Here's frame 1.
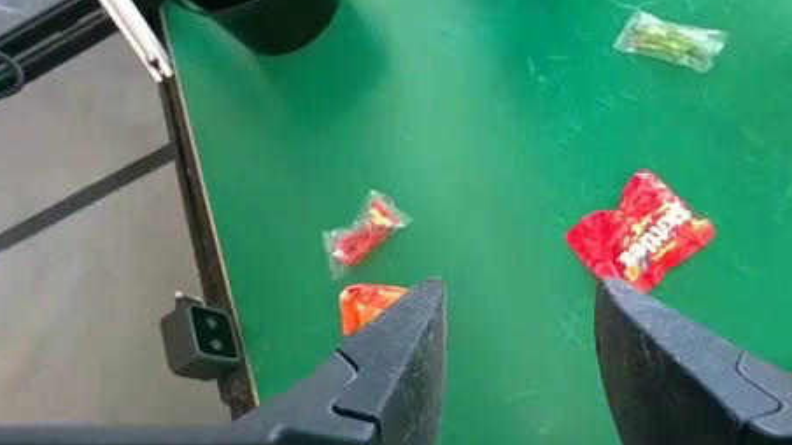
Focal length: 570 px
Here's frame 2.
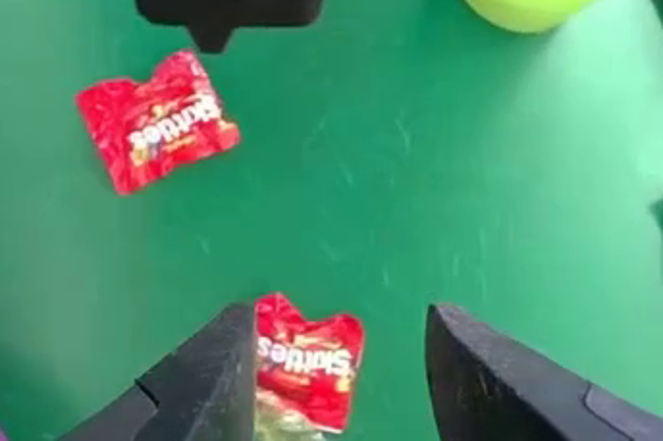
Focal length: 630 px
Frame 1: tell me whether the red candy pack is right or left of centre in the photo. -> right
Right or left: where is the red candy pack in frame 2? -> left
